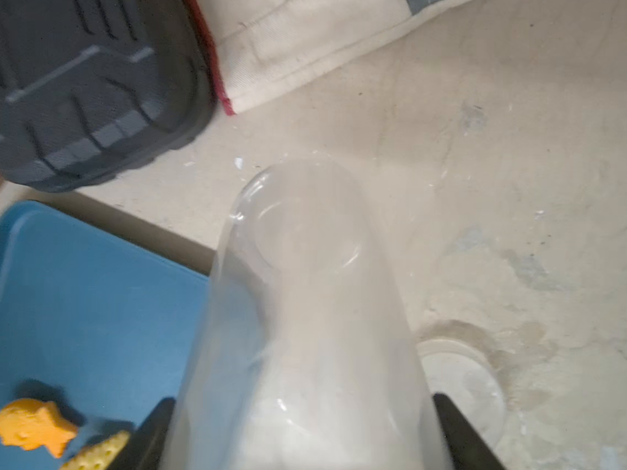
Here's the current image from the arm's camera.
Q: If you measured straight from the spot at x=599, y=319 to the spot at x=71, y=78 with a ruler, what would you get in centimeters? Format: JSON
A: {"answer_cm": 32.6}
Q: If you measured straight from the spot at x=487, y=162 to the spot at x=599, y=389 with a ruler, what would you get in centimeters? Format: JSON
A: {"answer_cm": 14.0}
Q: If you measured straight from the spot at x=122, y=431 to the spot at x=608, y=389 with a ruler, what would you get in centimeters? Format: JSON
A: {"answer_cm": 32.1}
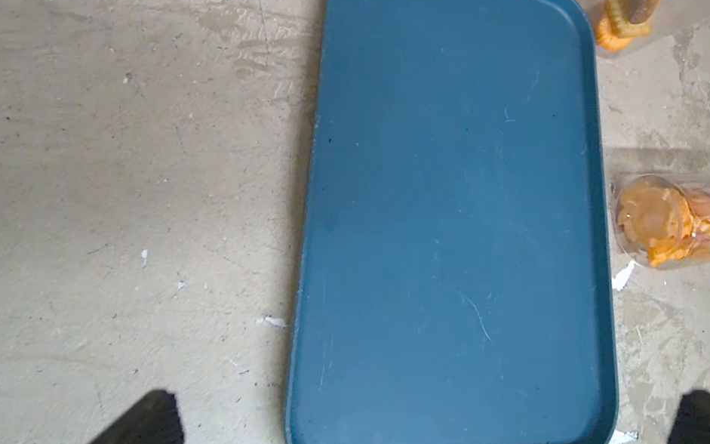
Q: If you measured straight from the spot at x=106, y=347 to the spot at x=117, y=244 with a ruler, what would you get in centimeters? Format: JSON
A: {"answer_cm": 4.0}
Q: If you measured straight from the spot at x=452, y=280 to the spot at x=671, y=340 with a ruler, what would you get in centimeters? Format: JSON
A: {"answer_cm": 20.9}
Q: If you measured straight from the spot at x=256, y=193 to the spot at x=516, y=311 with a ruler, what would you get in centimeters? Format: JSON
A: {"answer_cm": 17.3}
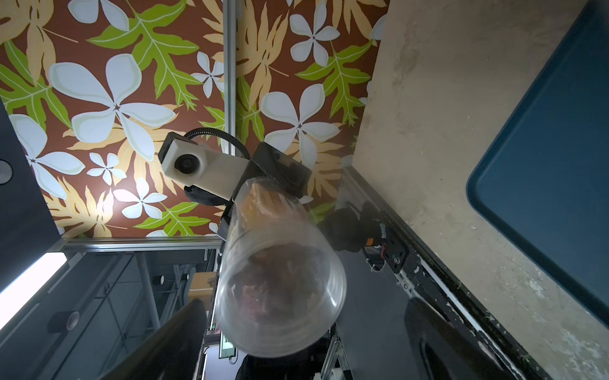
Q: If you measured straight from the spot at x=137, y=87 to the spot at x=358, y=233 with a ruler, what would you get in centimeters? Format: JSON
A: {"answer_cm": 67.5}
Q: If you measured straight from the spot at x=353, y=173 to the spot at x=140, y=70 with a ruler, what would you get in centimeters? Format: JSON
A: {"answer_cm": 65.9}
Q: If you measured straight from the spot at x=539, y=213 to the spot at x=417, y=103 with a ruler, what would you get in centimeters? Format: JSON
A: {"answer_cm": 28.3}
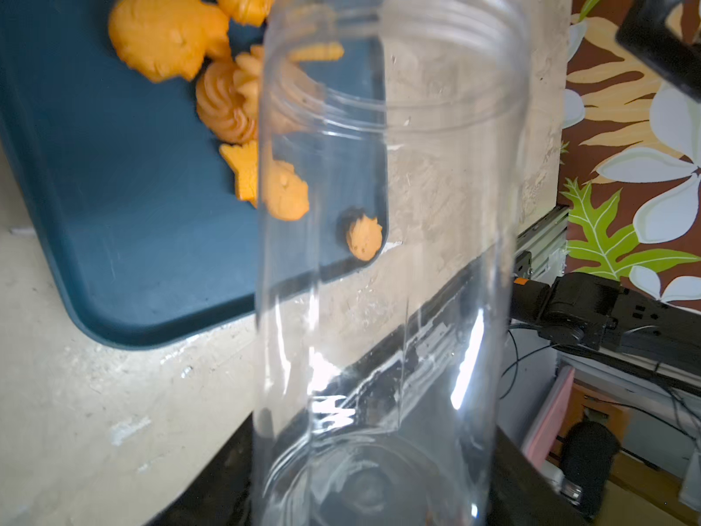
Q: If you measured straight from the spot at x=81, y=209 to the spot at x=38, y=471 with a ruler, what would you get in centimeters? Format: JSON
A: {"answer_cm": 13.6}
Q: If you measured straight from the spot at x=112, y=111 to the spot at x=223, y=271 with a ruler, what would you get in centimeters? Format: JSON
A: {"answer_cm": 9.8}
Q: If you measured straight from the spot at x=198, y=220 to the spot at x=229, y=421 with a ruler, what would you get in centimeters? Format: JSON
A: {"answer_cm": 14.5}
